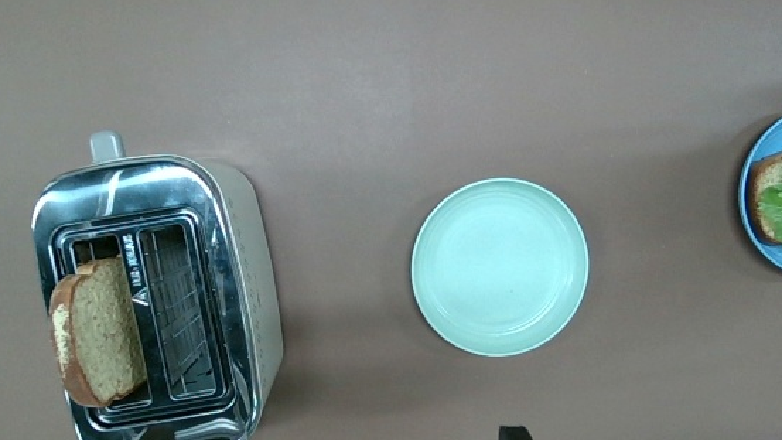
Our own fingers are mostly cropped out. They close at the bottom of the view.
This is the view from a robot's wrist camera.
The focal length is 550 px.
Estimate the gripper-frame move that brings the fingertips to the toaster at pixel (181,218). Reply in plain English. The fingertips need to go 139 millimetres left, 49 millimetres up and 264 millimetres forward.
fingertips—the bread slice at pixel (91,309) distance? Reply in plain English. roughly 312 millimetres
